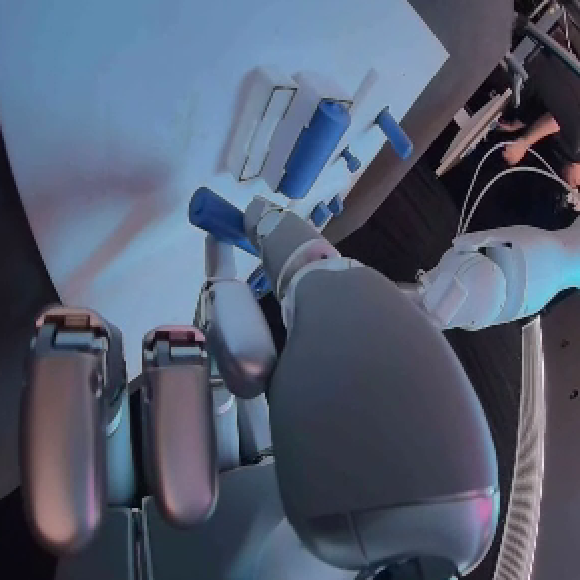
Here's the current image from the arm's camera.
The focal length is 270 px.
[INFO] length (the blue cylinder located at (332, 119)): 6.4 centimetres
